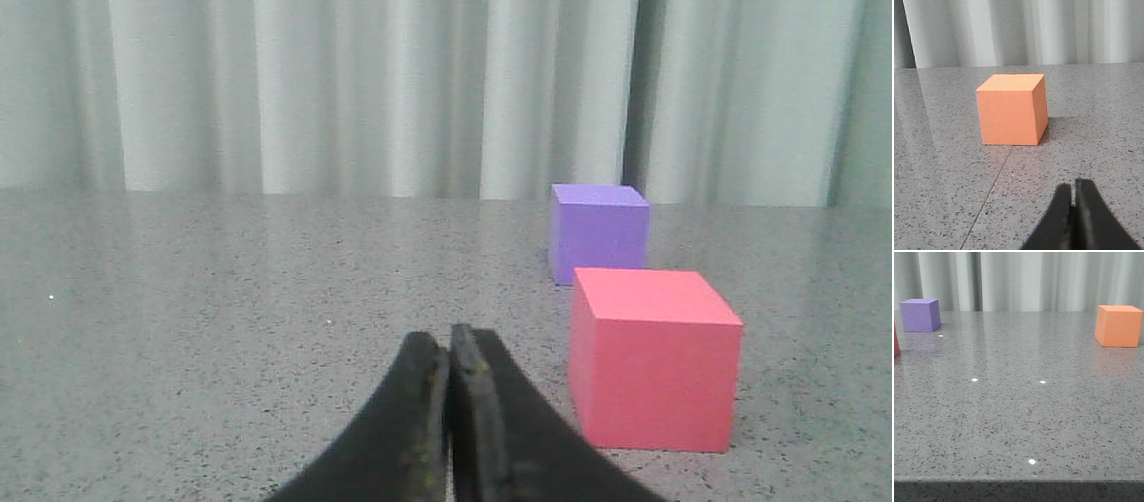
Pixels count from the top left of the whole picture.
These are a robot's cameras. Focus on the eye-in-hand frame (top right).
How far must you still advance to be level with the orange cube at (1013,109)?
0.255 m

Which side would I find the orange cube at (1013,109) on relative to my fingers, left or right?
left

